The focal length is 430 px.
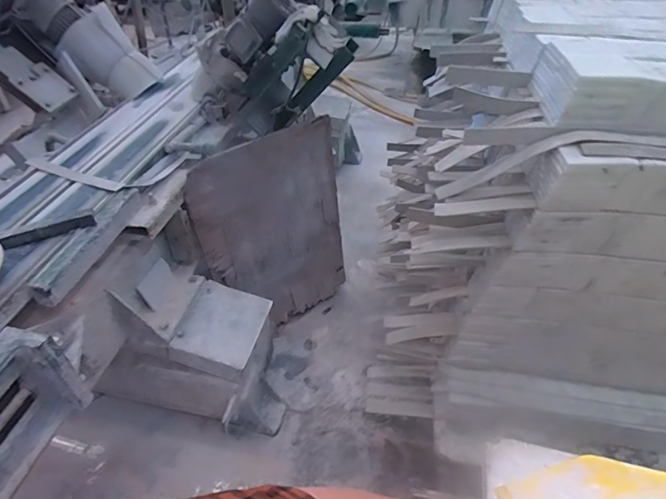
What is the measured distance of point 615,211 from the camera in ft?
2.688

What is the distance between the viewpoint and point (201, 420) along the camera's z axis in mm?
1363

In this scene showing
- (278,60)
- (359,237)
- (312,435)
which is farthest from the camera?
(359,237)

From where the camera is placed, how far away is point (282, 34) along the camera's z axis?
1242 mm

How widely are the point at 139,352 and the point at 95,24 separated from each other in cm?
128.9

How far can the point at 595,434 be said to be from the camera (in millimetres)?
1096

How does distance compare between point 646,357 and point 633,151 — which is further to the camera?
point 646,357

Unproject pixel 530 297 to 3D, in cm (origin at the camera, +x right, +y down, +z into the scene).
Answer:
(43.8, 10.8, 98.8)

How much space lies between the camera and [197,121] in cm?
150.0

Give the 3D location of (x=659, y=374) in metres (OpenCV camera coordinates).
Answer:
(0.813, 0.314, 1.126)

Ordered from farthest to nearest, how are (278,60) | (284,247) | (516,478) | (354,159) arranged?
(354,159) → (284,247) → (278,60) → (516,478)

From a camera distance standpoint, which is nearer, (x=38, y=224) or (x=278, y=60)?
(x=38, y=224)

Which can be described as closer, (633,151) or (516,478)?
(516,478)

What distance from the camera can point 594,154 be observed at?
2.562ft

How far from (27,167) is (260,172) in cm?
68.2

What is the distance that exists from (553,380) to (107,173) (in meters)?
1.353

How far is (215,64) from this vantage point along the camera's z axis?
1.490 m

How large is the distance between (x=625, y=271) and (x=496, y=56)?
0.645 meters

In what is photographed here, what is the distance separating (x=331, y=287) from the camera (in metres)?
1.822

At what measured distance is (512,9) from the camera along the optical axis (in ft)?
4.208

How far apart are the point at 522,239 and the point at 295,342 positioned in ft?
3.374

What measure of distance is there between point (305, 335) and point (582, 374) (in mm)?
935

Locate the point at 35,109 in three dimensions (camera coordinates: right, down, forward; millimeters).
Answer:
(-1042, -491, 1439)
